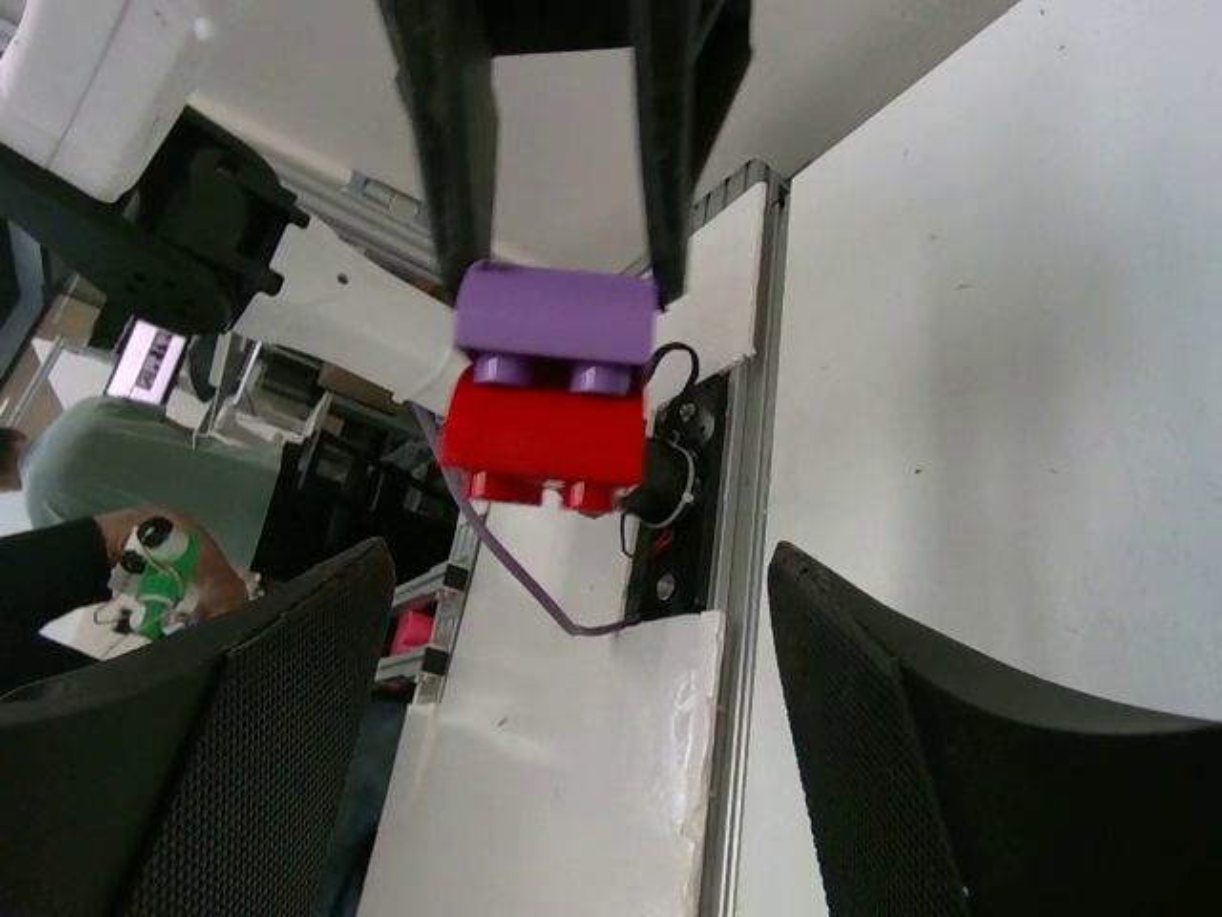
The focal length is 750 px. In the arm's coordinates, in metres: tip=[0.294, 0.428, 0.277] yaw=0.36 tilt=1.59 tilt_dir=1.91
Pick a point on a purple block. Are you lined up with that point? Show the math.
Purple block: at (579, 316)
Going straight down, the gripper lands at: (1172, 796)
Offset right in the picture ~ 0.042 m, ignoring height (the point only appears left of the landing spot because of the viewpoint)
Offset up in the picture ~ 0.009 m
Picture right, in the arm's axes = (cos(yaw), sin(yaw)) = (cos(0.36), sin(0.36)) = (0.936, 0.352)
Picture up, in the arm's axes = (-sin(yaw), cos(yaw)) = (-0.352, 0.936)
Move = offset right * picture right + offset up * picture up = 0.042 * (0.936, 0.352) + 0.009 * (-0.352, 0.936) = (0.036, 0.023) m
Target = tip + move = (0.294, 0.428) + (0.036, 0.023) = (0.330, 0.451) m
Length of the move = sqrt(0.036**2 + 0.023**2) = 0.043 m
Lined up (within 0.02 m)? 0.043 >= 0.02, so no
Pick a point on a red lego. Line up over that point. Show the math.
Red lego: at (520, 440)
Going straight down, the gripper lands at: (1172, 796)
Offset right in the picture ~ 0.027 m, ignoring height (the point only appears left of the landing spot because of the viewpoint)
Offset up in the picture ~ -0.006 m, ignoring height (the point only appears above the landing spot because of the viewpoint)
Picture right, in the arm's axes = (cos(yaw), sin(yaw)) = (cos(0.36), sin(0.36)) = (0.936, 0.352)
Picture up, in the arm's axes = (-sin(yaw), cos(yaw)) = (-0.352, 0.936)
Move = offset right * picture right + offset up * picture up = 0.027 * (0.936, 0.352) + (-0.006) * (-0.352, 0.936) = (0.027, 0.004) m
Target = tip + move = (0.294, 0.428) + (0.027, 0.004) = (0.321, 0.432) m
Length of the move = sqrt(0.027**2 + 0.004**2) = 0.027 m
Lined up already (within 0.02 m)? 0.027 >= 0.02, so no
